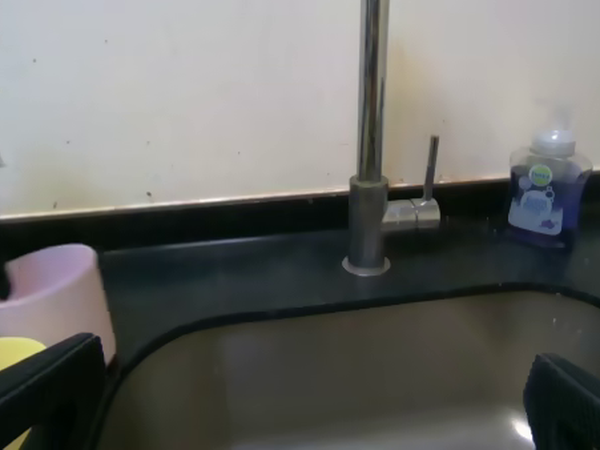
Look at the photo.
the soap bottle offset left or right of the gripper:
240 mm right
the faucet sideways distance from gripper:
55 mm right
approach-axis distance from the fingertips to the faucet:
289 mm
sideways move to the pink cup:
171 mm left
